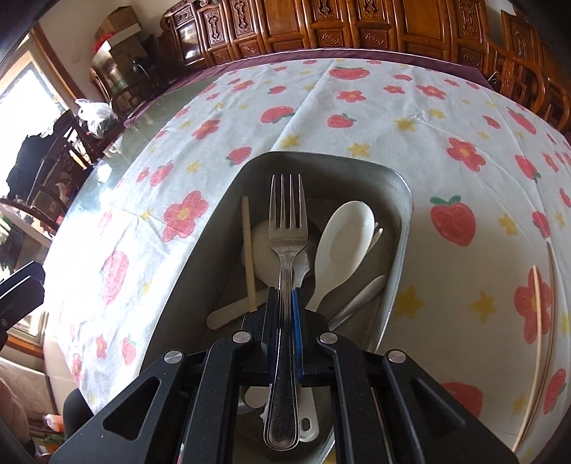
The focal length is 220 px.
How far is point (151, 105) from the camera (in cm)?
61.3
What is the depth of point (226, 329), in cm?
15.8
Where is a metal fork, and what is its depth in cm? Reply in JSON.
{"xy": [286, 240], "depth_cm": 14.8}
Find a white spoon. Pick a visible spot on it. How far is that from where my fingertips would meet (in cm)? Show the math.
Where the fingertips would meet: at (286, 301), depth ≈ 12.9 cm
White spoon: at (348, 234), depth ≈ 14.2 cm
Ahead = object depth - fingertip depth = 14.2 - 12.9 = 1.3 cm
Right of the fingertips ≈ 4.1 cm
Down from the fingertips ≈ -4.1 cm
Total distance = sqrt(ahead^2 + right^2 + down^2) = sqrt(1.3^2 + 4.1^2 + (-4.1)^2) = 5.9 cm
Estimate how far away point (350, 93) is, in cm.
27.7
